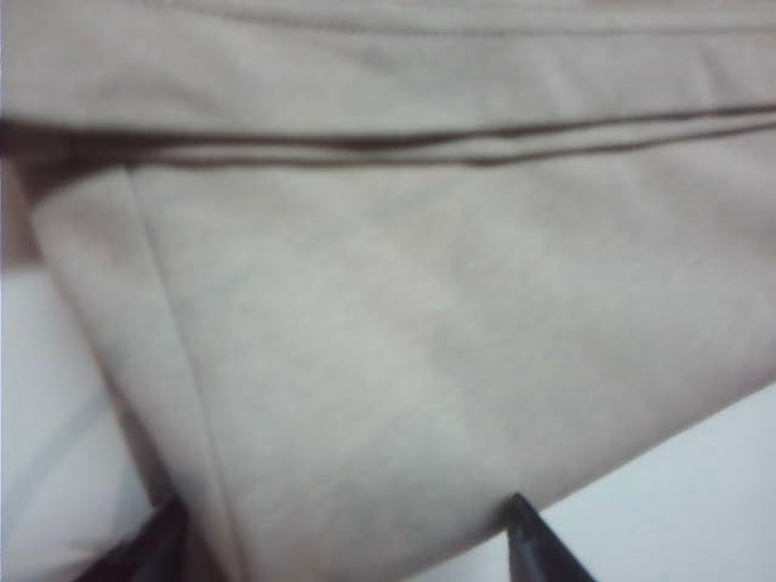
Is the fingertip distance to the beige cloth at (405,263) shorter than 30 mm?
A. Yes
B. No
B.
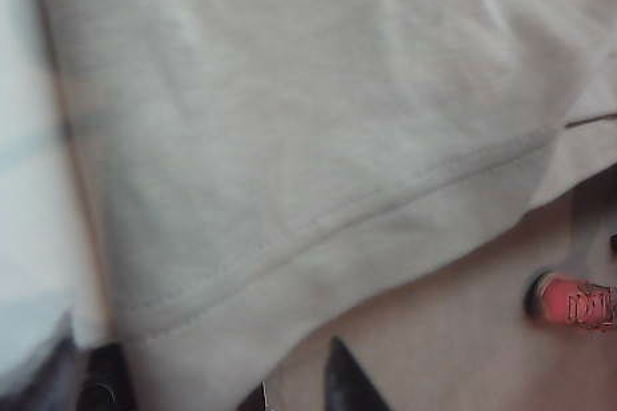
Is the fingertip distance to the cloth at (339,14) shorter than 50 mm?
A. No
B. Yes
A.
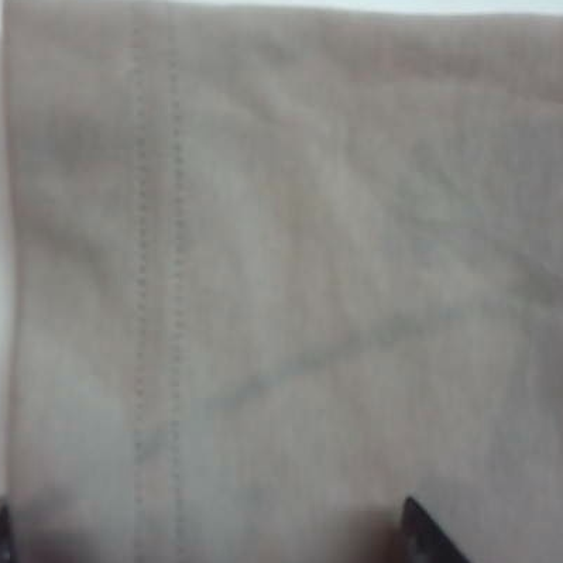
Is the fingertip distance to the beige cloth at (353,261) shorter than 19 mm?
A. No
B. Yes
A.
